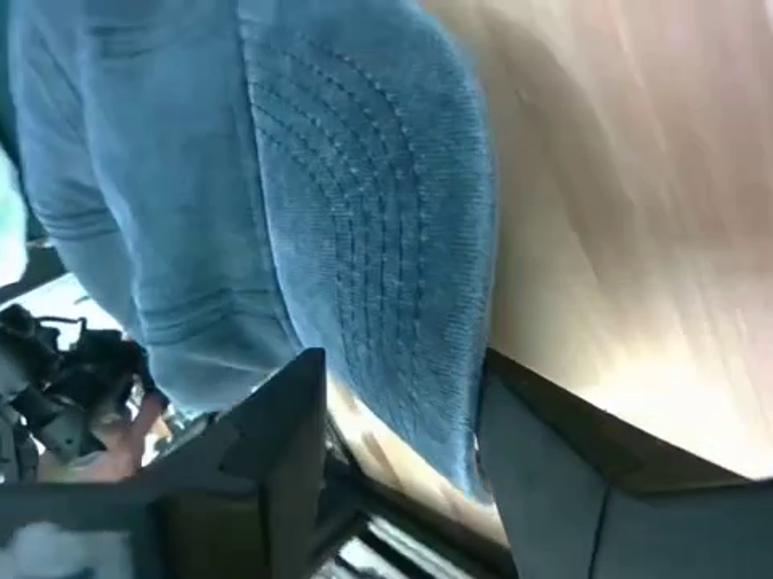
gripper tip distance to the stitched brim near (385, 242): 0.029 meters
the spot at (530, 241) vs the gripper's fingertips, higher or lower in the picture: higher
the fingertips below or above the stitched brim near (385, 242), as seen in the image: below
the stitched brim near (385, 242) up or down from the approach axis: up
